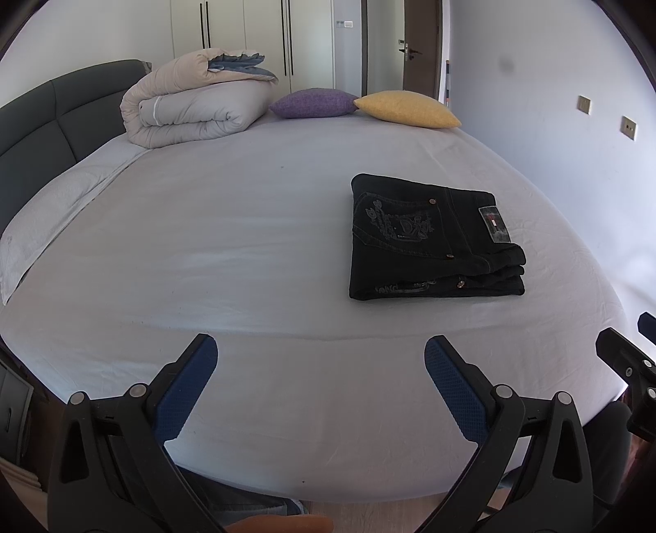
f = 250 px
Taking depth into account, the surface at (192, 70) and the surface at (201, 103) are 5.6 in apart.
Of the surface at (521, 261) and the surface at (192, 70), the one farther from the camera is the surface at (192, 70).
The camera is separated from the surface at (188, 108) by 28.0 in.
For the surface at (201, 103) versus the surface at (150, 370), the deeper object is the surface at (201, 103).
